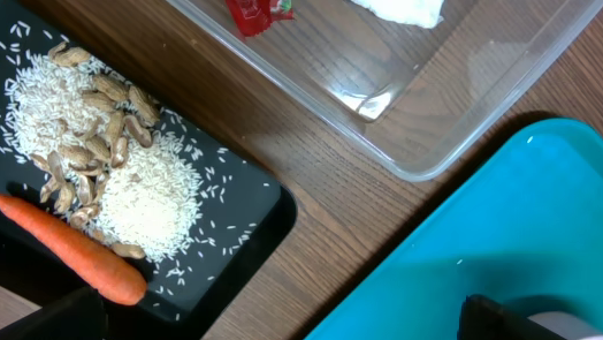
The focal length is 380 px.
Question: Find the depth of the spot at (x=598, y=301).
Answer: 14.2 in

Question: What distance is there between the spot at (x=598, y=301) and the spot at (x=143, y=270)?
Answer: 16.5 in

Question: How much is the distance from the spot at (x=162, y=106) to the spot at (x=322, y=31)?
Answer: 5.1 in

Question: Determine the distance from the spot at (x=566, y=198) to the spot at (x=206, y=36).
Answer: 12.7 in

